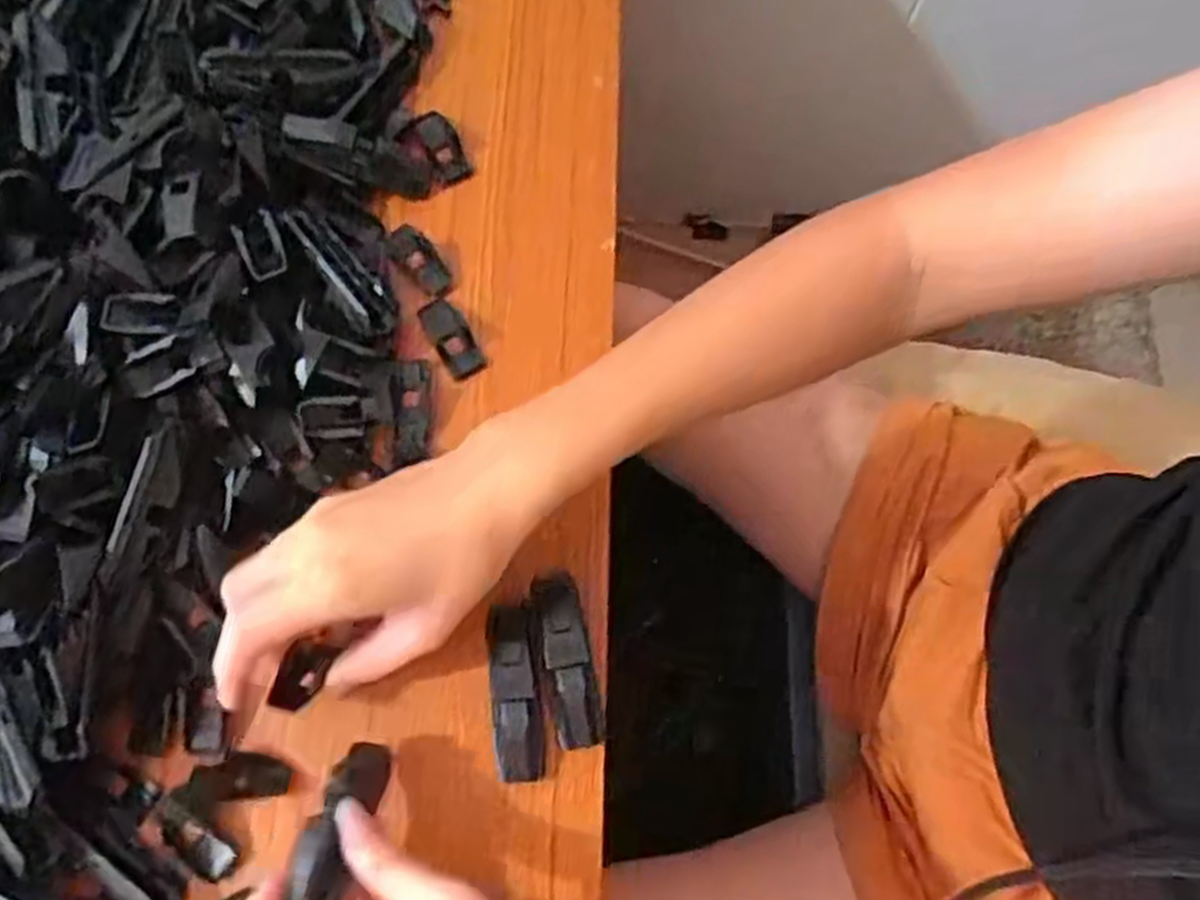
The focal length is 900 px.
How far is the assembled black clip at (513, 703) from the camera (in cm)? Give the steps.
Endpoints: (511, 603), (524, 783)
Actual size ≈ 7.7 cm
Apparent size = √((524 - 511)² + (783 - 603)²) = 180 px
Distance from the camera = focal length × actual size / apparent size = 900 × 7.7 / 180 = 38.5 cm
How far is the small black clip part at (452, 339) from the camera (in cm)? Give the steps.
Endpoints: (428, 301), (475, 375)
Actual size ≈ 4.2 cm
Apparent size = √((475 - 428)² + (375 - 301)²) = 88 px
Distance from the camera = focal length × actual size / apparent size = 900 × 4.2 / 88 = 43.0 cm
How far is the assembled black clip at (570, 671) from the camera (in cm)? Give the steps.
Endpoints: (548, 574), (587, 748)
Actual size ≈ 7.6 cm
Apparent size = √((587 - 548)² + (748 - 574)²) = 178 px
Distance from the camera = focal length × actual size / apparent size = 900 × 7.6 / 178 = 38.4 cm
